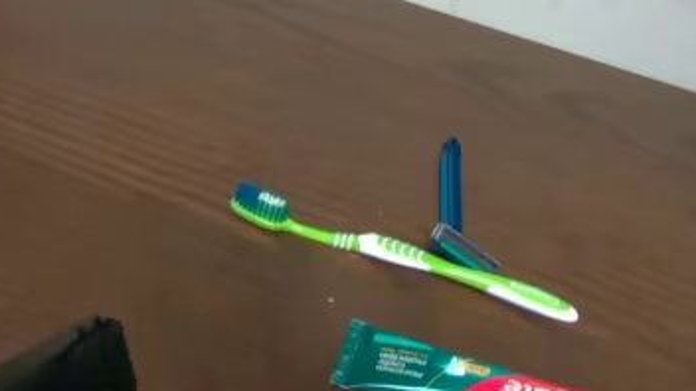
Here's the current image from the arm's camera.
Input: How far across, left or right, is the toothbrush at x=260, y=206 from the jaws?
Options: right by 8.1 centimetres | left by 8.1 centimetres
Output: left by 8.1 centimetres
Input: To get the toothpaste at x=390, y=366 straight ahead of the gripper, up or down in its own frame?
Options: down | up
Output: down
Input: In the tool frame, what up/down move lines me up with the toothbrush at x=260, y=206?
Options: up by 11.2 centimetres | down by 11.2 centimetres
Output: down by 11.2 centimetres
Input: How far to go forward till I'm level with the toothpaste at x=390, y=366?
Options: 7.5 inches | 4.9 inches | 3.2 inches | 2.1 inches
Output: 4.9 inches
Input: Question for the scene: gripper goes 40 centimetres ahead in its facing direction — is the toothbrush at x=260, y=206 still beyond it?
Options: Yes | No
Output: No
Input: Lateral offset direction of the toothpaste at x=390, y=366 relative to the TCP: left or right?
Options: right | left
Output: left
